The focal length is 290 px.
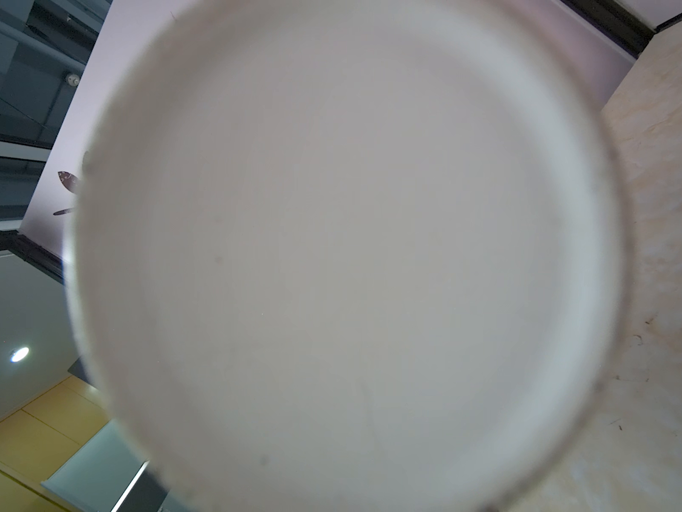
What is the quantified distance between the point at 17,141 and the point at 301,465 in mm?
2357

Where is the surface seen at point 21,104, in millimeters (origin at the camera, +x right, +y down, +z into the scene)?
(-2270, -1002, 1955)

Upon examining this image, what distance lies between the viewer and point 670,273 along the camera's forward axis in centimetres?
30.5

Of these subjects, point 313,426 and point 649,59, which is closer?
point 313,426

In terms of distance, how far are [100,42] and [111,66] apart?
0.046m

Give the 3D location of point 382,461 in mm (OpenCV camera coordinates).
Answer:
(10, 48, 74)

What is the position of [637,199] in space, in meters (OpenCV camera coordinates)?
(0.389, -0.070, 0.380)

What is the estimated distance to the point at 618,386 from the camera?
296 millimetres

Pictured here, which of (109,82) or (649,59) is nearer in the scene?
(649,59)

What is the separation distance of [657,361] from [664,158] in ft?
0.858

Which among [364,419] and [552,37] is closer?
[364,419]

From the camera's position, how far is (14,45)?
4.847ft

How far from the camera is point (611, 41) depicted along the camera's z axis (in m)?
0.534

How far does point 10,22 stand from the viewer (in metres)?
1.423

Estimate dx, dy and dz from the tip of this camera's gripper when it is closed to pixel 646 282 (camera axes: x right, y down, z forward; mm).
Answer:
(337, -21, 225)

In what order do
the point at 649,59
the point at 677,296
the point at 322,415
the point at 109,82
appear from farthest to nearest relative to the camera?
the point at 109,82, the point at 649,59, the point at 677,296, the point at 322,415

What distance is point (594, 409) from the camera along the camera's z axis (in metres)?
0.305

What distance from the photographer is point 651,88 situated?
455 millimetres

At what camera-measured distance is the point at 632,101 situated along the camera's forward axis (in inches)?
18.76

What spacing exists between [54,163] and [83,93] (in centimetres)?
15.8

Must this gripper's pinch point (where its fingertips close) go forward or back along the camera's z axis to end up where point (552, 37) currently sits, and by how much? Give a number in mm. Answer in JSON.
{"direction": "forward", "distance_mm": 437}

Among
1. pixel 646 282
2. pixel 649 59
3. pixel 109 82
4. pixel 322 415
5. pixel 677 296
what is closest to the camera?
pixel 322 415

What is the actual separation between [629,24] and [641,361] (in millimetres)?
584

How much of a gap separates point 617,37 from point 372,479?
0.805 meters

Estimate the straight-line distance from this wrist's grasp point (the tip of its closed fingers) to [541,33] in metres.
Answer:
0.727

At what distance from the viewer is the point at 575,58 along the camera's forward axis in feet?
1.770

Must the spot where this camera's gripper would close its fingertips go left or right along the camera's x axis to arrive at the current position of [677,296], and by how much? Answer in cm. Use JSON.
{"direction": "right", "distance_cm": 33.3}
